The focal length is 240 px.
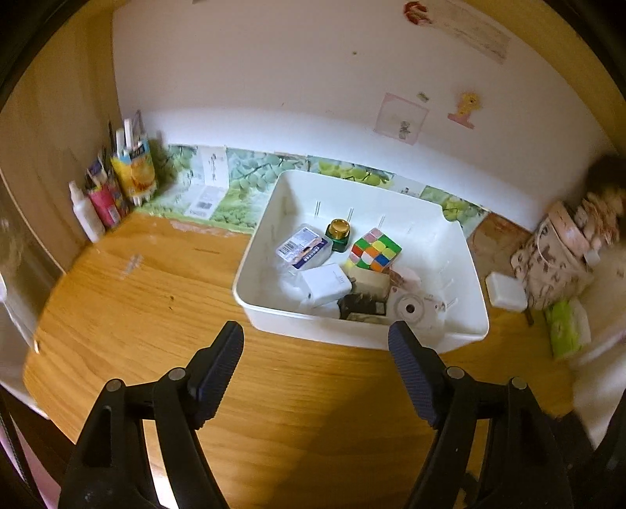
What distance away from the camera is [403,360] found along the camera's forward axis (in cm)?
9.3

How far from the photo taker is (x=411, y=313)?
0.994 ft

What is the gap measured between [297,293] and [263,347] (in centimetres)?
9.0

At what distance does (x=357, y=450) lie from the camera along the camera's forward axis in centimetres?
21.6

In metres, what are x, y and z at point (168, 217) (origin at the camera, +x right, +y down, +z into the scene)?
(-0.275, -0.085, 0.392)

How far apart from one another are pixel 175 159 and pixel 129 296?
294 mm

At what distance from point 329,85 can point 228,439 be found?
0.481m

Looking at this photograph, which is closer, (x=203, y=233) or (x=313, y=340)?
(x=313, y=340)

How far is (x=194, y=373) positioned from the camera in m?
0.072

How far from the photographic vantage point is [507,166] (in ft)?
0.990

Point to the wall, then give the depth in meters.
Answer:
(274, 78), 0.280 meters

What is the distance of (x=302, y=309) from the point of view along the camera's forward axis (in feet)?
1.044

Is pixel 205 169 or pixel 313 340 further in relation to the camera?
pixel 205 169

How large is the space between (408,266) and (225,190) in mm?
380

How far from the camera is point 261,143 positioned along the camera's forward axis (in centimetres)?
37.2

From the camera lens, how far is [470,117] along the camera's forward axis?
0.868ft

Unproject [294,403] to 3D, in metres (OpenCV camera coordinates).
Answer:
(-0.022, 0.163, 0.246)

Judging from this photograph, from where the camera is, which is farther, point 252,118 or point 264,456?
point 252,118
